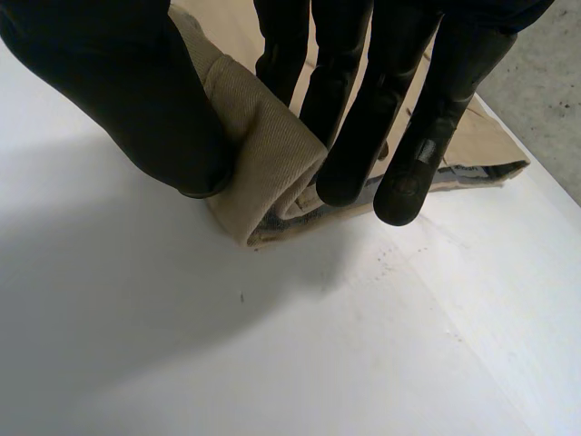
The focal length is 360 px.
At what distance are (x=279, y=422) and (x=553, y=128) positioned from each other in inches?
26.07

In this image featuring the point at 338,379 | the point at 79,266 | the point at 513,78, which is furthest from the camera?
the point at 513,78

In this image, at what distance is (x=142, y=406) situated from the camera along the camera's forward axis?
85mm

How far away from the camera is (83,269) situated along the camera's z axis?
0.10 meters

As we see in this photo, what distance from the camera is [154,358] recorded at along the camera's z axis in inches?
3.64

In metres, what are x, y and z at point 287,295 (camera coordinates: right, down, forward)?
(0.000, 0.029, 0.128)

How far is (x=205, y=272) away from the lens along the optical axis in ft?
0.38

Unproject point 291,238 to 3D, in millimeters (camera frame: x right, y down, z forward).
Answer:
(2, 9, 145)

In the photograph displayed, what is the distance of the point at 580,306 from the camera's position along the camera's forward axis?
0.941 feet

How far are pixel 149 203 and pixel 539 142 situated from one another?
0.66 meters

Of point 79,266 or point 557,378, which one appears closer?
point 79,266

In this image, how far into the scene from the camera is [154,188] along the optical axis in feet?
0.40

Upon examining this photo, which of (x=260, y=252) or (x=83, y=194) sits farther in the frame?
(x=260, y=252)

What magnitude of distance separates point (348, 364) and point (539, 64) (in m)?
0.65

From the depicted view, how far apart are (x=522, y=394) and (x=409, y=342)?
0.08m

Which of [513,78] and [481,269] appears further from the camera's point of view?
[513,78]

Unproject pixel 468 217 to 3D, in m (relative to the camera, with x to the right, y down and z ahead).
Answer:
(0.134, 0.002, 0.263)

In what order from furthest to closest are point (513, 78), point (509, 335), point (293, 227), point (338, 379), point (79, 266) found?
point (513, 78), point (509, 335), point (293, 227), point (338, 379), point (79, 266)

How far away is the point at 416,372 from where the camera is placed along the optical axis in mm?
142

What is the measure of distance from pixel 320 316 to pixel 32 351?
8.6 cm

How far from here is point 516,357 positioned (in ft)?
0.63

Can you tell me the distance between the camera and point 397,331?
15.0 centimetres

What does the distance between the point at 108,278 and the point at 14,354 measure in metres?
0.03
